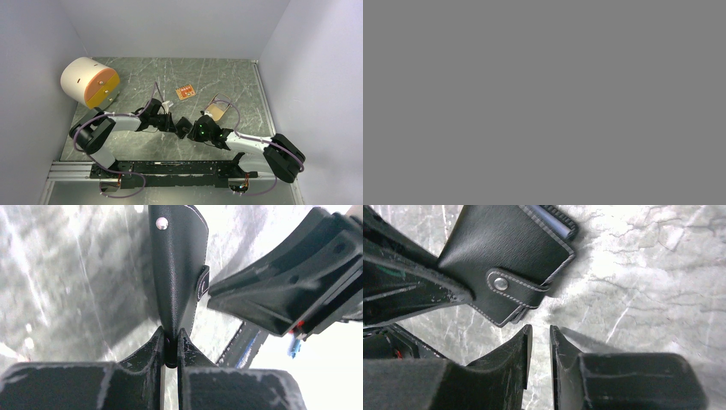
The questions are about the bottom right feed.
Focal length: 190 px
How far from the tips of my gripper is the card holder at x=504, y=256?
About 6.2 cm
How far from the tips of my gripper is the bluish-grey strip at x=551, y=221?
About 8.0 cm
